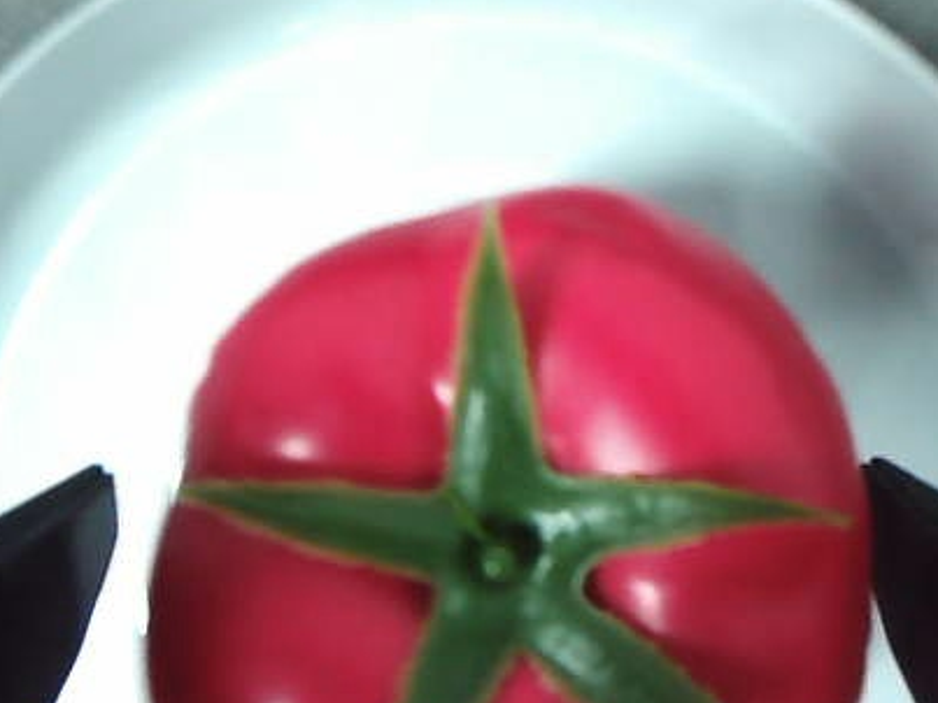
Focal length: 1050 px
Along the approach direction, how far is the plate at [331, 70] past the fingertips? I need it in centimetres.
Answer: Around 5.7 cm to go.
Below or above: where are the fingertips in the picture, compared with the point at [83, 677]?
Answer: In the picture, the fingertips are above the point at [83, 677].
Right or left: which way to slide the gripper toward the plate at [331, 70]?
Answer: Easy: left.
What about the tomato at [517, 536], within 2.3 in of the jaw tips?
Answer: Yes
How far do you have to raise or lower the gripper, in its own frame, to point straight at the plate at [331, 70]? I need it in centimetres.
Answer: It's 3.8 cm up in the gripper's frame.
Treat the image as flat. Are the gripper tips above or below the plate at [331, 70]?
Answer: The gripper tips appear below the plate at [331, 70] in the image.
